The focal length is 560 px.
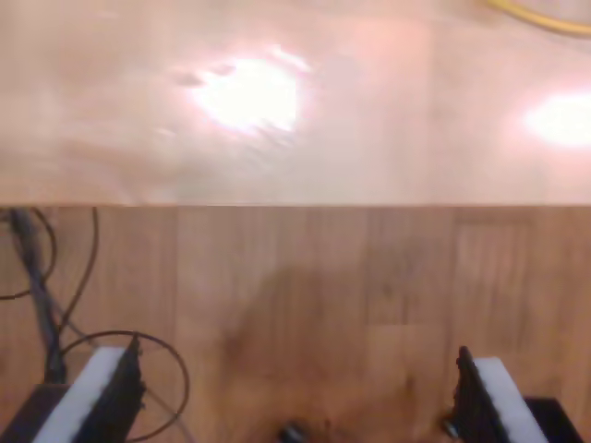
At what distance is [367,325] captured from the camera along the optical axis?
36.34 inches

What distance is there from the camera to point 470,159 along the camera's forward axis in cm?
31.0

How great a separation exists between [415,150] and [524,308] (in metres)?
0.737

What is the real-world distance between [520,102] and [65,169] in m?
0.245

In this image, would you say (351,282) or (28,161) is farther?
(351,282)

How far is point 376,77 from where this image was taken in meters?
0.296

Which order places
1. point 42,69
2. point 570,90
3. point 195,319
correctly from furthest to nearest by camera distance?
point 195,319 → point 570,90 → point 42,69

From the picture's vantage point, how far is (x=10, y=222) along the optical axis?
772mm

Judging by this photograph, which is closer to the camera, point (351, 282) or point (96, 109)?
point (96, 109)

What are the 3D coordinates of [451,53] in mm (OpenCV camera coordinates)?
(79, -88, 301)

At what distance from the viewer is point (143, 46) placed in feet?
0.941

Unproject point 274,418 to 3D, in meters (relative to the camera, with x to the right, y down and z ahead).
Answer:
(-0.045, 0.322, 0.914)

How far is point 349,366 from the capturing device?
3.056 ft

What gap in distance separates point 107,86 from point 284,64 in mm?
91

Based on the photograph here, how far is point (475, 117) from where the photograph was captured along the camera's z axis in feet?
1.013

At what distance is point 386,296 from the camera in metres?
0.921

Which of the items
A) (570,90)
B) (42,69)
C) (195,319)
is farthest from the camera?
(195,319)

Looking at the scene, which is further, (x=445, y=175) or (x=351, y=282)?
(x=351, y=282)

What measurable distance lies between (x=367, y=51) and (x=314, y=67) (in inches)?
1.16

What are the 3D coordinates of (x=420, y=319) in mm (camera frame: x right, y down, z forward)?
(197, 167, 940)

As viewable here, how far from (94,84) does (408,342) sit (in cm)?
76.9

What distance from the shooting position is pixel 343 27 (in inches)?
11.47

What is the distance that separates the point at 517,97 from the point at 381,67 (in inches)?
3.13
